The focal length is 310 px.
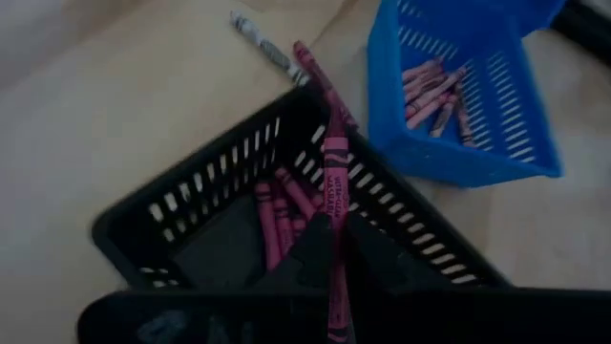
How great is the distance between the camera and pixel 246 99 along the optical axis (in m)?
0.20

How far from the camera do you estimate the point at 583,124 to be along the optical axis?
31.8 cm

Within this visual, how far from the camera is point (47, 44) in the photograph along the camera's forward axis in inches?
7.06

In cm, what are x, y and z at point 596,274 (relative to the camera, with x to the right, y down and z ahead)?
(22.3, 7.7, 23.7)

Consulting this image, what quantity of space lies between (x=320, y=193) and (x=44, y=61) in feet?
0.57

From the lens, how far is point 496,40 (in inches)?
9.47

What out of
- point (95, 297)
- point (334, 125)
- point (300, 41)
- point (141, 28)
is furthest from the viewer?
point (300, 41)

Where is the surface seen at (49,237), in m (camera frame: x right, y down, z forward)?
(-0.119, 0.029, 0.141)

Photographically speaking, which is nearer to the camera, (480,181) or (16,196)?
(16,196)

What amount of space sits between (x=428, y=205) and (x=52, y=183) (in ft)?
0.60

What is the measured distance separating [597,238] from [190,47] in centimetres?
35.2

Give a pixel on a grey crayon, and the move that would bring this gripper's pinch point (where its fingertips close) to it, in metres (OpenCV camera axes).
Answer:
(260, 40), offset (-0.045, -0.118, 0.117)

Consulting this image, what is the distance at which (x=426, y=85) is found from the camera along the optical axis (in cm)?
25.7

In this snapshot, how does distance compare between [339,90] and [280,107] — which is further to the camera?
[339,90]

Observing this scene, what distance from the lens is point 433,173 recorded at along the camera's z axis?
0.681ft

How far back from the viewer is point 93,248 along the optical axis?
0.14 m

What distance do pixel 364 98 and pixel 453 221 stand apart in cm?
11.1

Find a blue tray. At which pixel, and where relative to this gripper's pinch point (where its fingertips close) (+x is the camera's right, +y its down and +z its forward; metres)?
(458, 105), offset (0.117, -0.077, 0.149)

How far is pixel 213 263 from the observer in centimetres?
15.7
